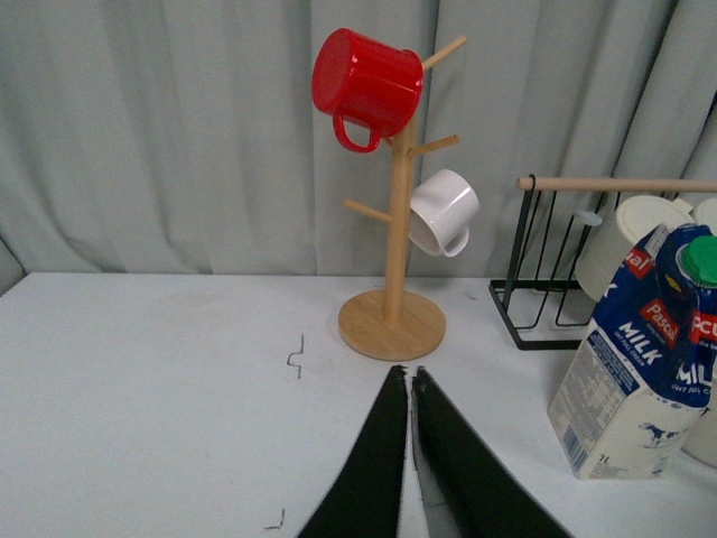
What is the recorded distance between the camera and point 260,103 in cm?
47.2

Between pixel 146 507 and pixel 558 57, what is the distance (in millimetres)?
554

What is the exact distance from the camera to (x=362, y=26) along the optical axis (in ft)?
1.40

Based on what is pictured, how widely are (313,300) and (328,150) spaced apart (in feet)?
0.62

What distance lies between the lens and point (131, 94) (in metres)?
0.46

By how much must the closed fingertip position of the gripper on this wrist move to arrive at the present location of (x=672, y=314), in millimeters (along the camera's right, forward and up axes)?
(206, 201, -5)

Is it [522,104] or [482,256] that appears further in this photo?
[482,256]

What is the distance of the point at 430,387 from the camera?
9.1 centimetres

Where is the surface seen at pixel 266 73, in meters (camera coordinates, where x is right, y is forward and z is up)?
(-0.094, 0.455, 0.207)

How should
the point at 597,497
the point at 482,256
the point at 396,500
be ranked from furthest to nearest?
the point at 482,256 → the point at 597,497 → the point at 396,500

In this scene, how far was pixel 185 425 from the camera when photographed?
405 millimetres

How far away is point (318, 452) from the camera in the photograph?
382 millimetres

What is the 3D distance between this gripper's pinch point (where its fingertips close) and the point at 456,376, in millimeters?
383

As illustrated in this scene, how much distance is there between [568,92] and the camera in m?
0.47

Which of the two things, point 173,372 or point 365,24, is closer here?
point 365,24

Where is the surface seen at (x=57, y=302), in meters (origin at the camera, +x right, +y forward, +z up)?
(-0.384, 0.567, -0.033)

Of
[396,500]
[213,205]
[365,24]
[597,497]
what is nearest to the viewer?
[396,500]

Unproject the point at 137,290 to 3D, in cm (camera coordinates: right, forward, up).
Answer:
(-29.4, 59.2, -2.0)

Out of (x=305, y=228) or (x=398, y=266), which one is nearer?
(x=398, y=266)

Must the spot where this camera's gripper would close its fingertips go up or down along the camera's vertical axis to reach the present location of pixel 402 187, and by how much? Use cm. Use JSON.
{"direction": "up", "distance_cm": 10.6}

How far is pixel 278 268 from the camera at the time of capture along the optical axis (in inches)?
24.22

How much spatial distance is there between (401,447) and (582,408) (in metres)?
0.35

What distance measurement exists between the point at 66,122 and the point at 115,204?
3.96 inches

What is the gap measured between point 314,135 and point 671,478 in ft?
1.51

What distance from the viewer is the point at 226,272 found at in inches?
24.46

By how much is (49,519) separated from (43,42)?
1.417 feet

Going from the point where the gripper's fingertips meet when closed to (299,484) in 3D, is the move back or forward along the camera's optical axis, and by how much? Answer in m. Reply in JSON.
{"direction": "forward", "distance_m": 0.253}
